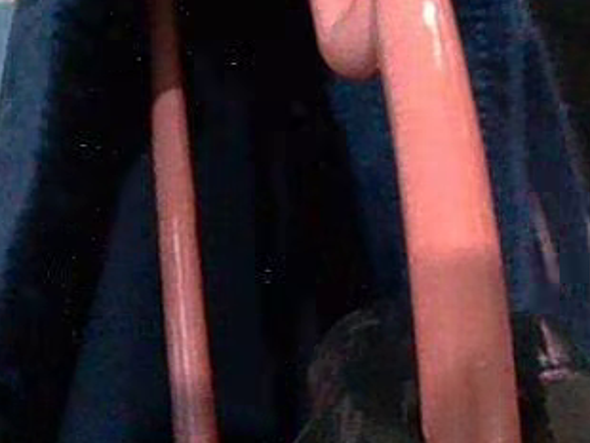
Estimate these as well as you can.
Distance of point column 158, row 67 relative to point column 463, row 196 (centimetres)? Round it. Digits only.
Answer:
8
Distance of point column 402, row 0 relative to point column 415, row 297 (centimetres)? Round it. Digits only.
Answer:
3
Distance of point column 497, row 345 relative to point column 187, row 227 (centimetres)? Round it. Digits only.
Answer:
7
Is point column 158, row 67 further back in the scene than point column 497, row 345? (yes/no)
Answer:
yes
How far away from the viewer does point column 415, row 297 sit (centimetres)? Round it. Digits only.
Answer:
7
